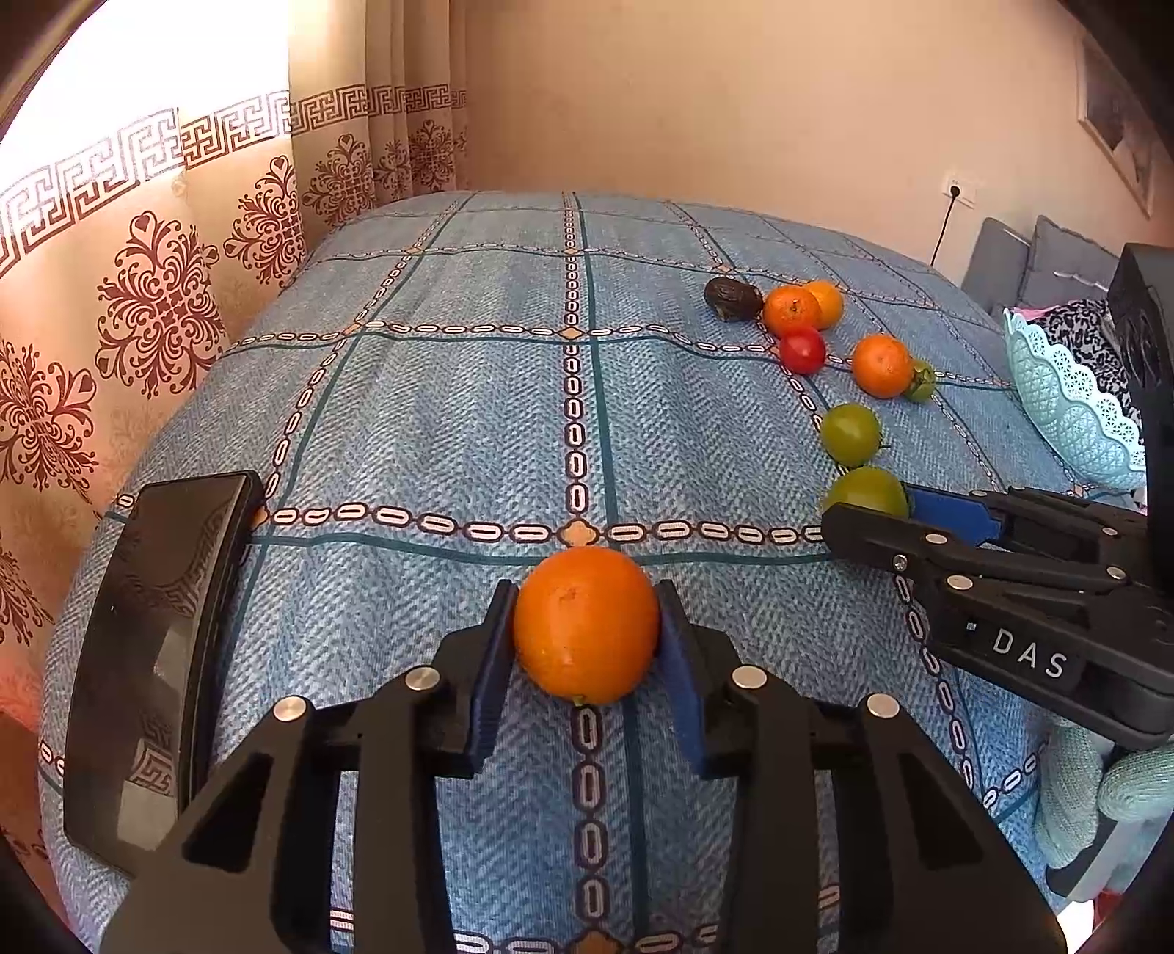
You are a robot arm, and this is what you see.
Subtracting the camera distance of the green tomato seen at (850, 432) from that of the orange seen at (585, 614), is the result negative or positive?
negative
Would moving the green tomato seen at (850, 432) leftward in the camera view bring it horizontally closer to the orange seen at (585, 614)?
yes
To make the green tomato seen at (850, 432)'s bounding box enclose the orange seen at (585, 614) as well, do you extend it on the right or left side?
left
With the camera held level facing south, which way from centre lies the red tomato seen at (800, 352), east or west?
west
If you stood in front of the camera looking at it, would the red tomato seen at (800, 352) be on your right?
no
